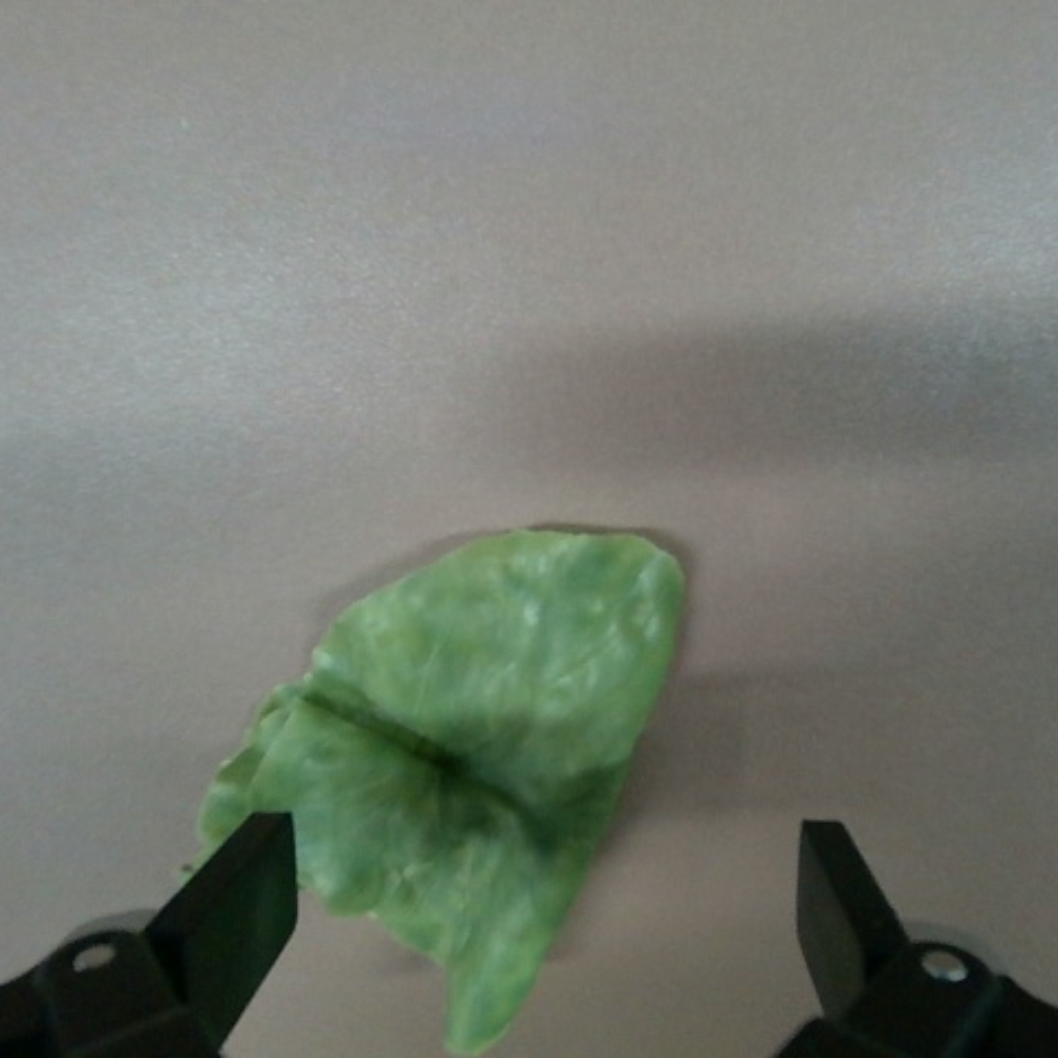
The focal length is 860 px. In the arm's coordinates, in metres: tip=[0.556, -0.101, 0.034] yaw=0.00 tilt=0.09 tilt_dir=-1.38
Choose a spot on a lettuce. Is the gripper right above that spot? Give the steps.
Lettuce: at (459, 739)
Going straight down, the gripper lands at: (552, 808)
Offset right in the picture ≈ -0.020 m
Offset up in the picture ≈ 0.015 m
Picture right, in the arm's axes = (cos(yaw), sin(yaw)) = (cos(0.00), sin(0.00)) = (1.000, 0.000)
Picture up, in the arm's axes = (-sin(yaw), cos(yaw)) = (0.000, 1.000)
Move = offset right * picture right + offset up * picture up = -0.020 * (1.000, 0.000) + 0.015 * (0.000, 1.000) = (-0.020, 0.015) m
Target = tip + move = (0.556, -0.101) + (-0.020, 0.015) = (0.536, -0.086) m
Length of the move = sqrt((-0.020)^2 + 0.015^2) = 0.025 m
Lined up (within 0.02 m)? 0.025 >= 0.02, so no
